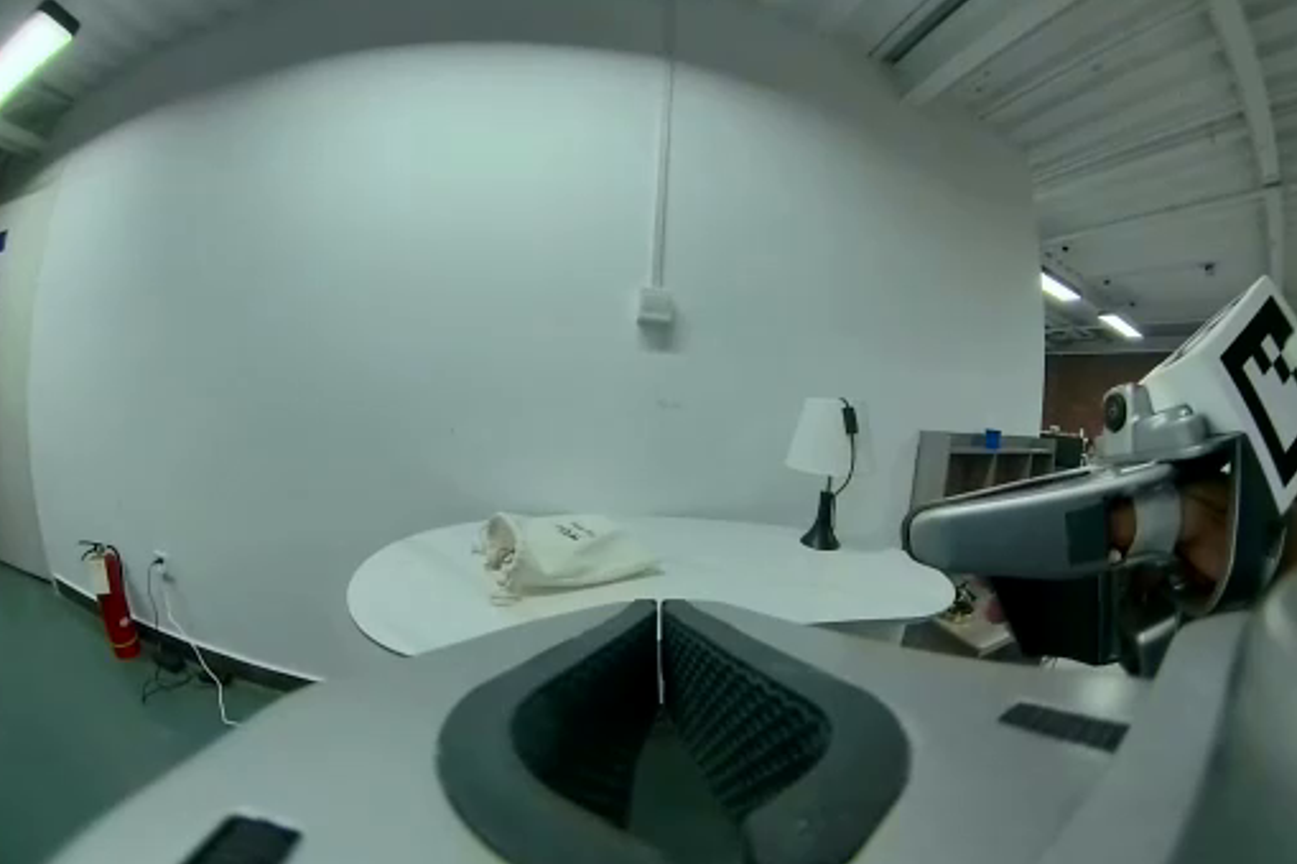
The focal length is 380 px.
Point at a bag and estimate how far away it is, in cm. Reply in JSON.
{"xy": [556, 546], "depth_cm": 66.0}
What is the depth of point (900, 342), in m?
1.21
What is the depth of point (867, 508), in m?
1.22
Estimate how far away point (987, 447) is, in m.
1.24
